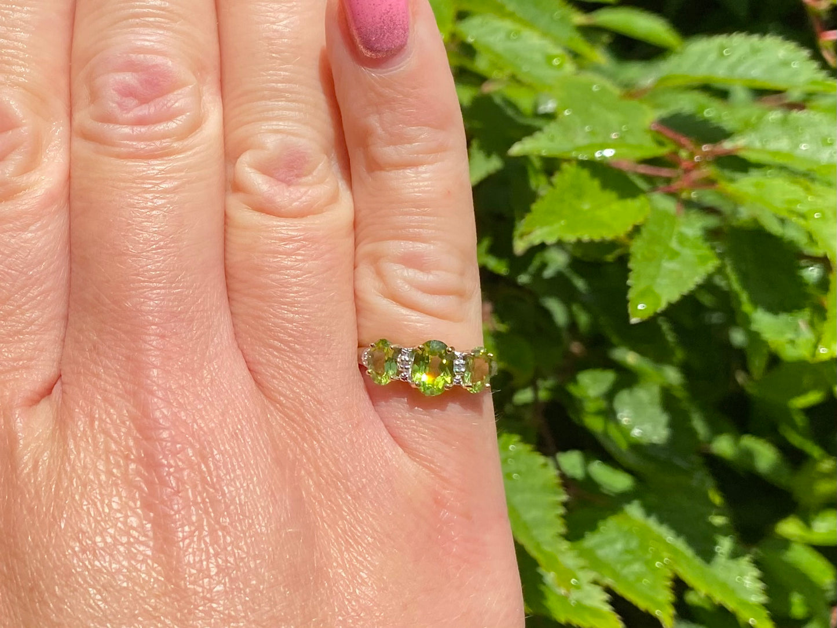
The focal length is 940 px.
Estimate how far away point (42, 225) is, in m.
0.111
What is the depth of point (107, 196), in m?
0.109
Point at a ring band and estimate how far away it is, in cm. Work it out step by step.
Position in the image: (428, 367)
Edges: (358, 360), (496, 372)
Apparent size = sqrt((496 - 358)^2 + (372 - 360)^2) = 139 px
Physical size ≈ 1.7 cm
Depth = focal length * physical size / apparent size = 940 * 1.7 / 139 = 11.5 cm
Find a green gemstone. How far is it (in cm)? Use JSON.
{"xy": [432, 368], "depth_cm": 11.5}
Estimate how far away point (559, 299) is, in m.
0.149
